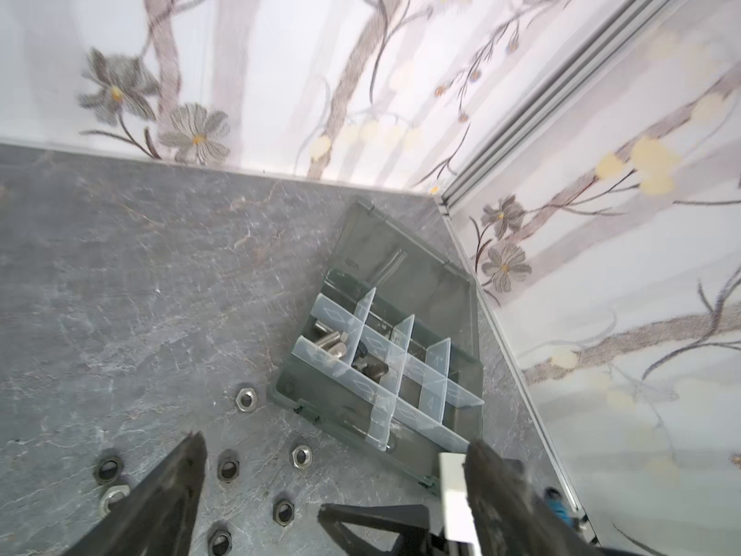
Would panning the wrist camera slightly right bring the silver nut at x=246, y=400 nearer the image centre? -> no
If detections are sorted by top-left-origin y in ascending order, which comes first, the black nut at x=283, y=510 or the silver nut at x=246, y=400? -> the silver nut
